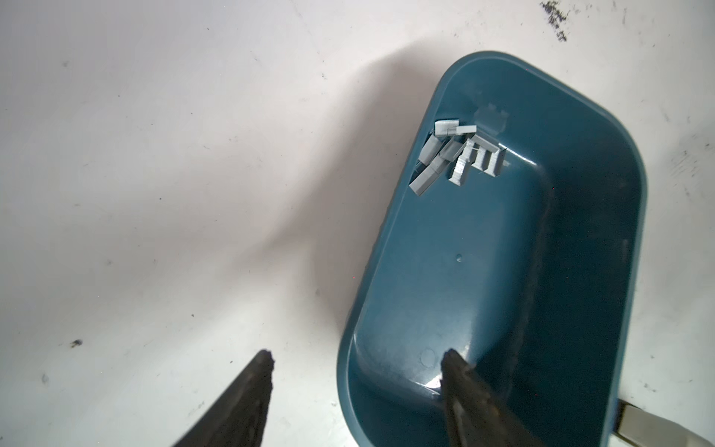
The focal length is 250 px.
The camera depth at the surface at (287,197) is 7.8 inches.
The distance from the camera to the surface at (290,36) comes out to 8.6 inches.
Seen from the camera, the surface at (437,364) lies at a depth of 7.9 inches.
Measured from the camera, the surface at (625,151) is 7.1 inches away.
